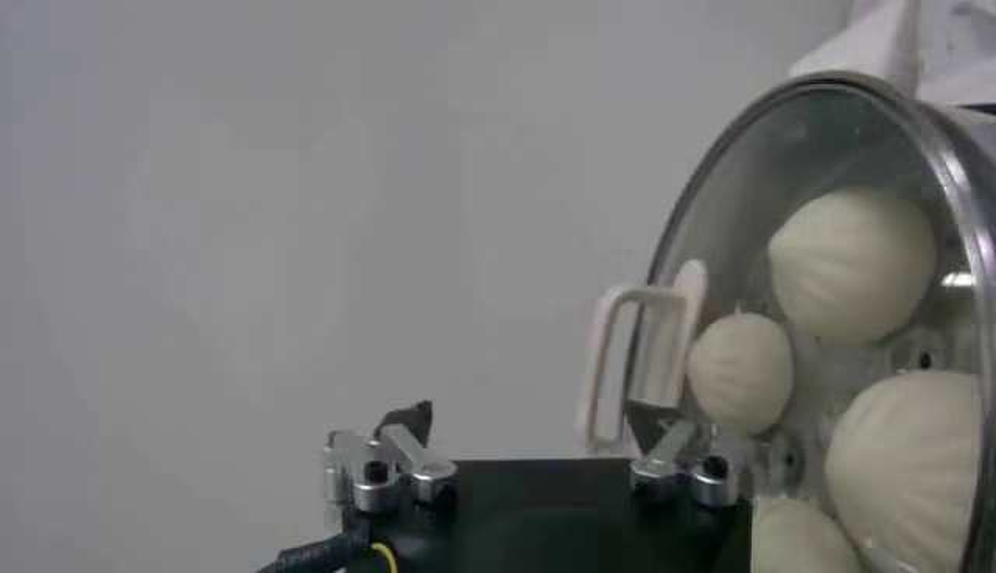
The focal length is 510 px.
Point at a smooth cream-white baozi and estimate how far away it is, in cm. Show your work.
Position in the image: (853, 265)
Edges: (827, 193), (882, 337)
Size in pixels = sqrt((882 - 827)^2 + (337 - 193)^2) = 154 px
True size: about 7.3 cm
Depth = focal length * true size / size in pixels = 510 * 7.3 / 154 = 24.2 cm
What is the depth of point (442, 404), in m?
0.565
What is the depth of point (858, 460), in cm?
18.2
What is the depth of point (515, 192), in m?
0.558
